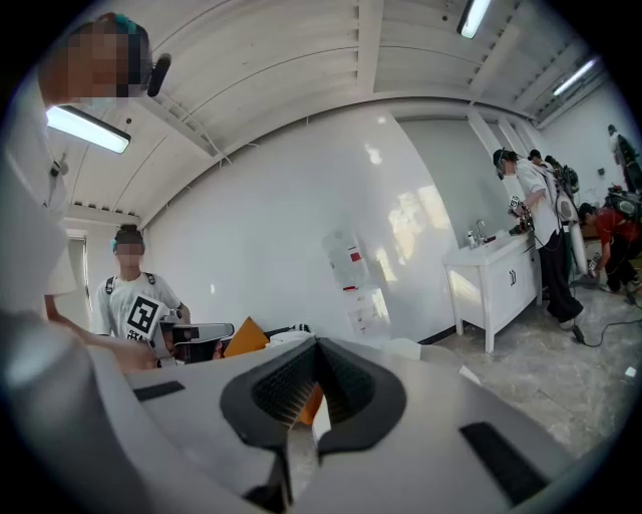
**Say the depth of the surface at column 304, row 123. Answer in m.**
1.384 m

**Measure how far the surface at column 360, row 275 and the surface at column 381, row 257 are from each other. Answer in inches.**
13.8 in

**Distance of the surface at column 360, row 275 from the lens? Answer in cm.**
107.9 cm

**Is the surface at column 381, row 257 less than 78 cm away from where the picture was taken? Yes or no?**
No

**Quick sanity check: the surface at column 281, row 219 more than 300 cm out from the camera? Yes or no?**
No

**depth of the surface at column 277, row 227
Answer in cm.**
140.3 cm

